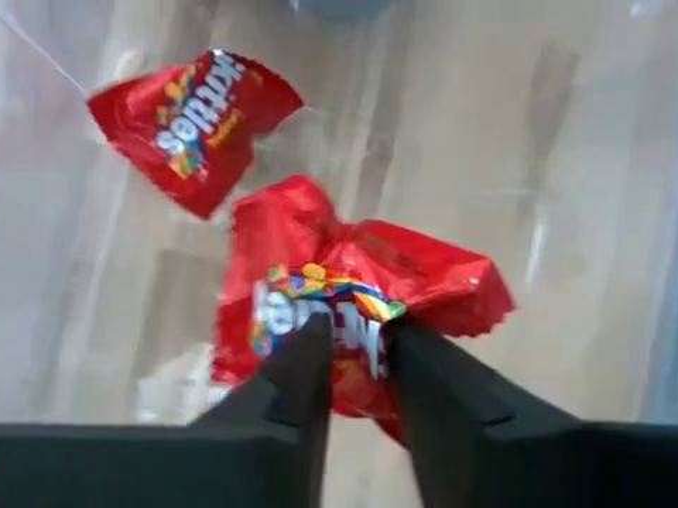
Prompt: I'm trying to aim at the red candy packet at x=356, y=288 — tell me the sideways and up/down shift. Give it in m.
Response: left 0.003 and up 0.016

